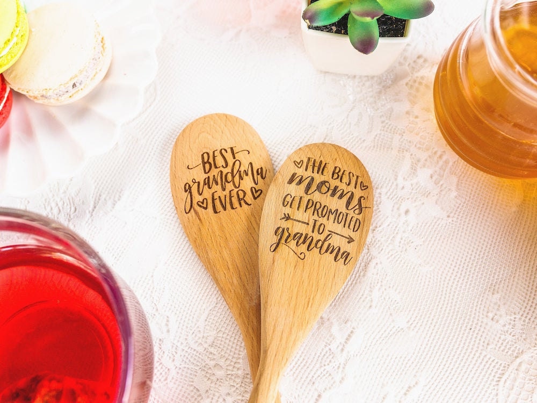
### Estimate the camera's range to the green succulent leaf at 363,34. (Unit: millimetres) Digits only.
361

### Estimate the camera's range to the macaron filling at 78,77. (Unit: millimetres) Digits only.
390

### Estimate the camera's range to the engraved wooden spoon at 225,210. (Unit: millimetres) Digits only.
400

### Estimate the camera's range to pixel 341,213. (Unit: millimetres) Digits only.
391

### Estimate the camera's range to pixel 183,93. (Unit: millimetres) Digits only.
422

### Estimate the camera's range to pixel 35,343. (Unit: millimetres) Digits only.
367

